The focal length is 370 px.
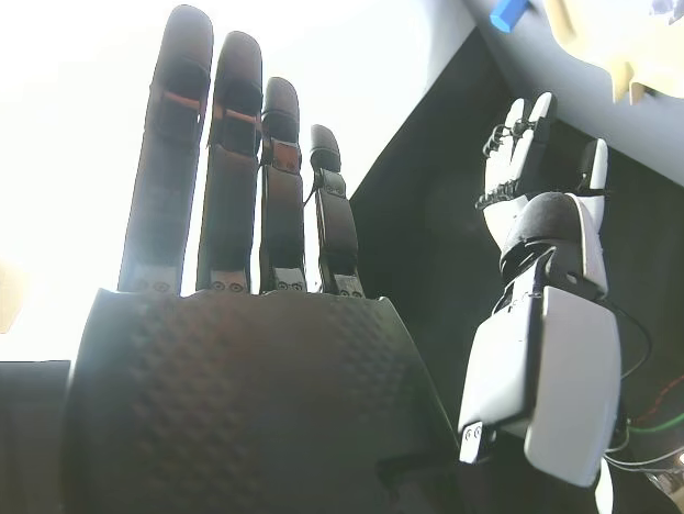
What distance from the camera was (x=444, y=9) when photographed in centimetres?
58.8

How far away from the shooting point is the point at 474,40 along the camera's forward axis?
2.103 ft

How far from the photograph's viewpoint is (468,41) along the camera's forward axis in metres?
0.638

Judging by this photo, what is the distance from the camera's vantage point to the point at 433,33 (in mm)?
603

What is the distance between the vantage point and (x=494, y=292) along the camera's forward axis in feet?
2.437
